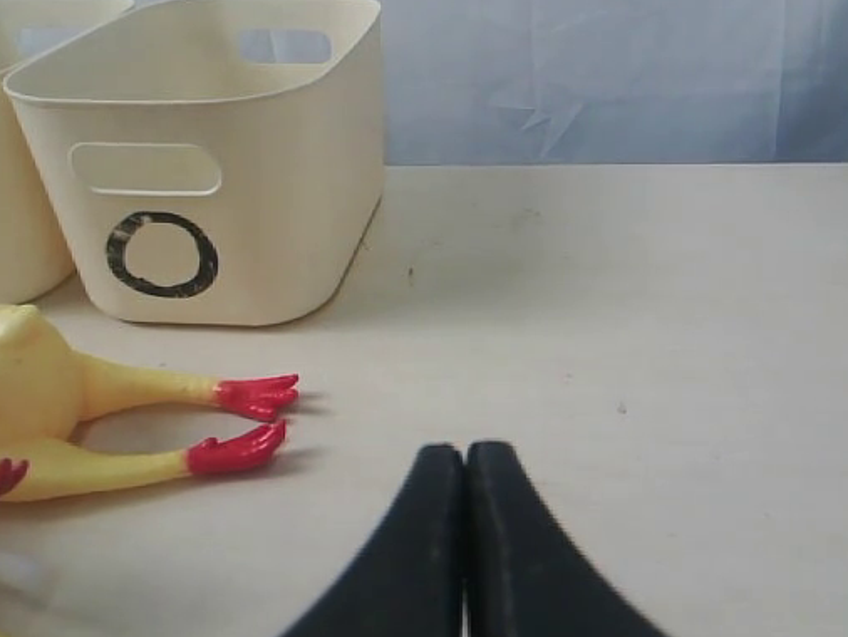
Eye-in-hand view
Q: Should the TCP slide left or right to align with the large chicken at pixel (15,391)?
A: left
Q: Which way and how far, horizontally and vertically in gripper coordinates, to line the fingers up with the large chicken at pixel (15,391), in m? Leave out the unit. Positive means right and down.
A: [-0.193, 0.100]
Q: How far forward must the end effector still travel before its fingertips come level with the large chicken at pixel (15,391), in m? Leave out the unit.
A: 0.225
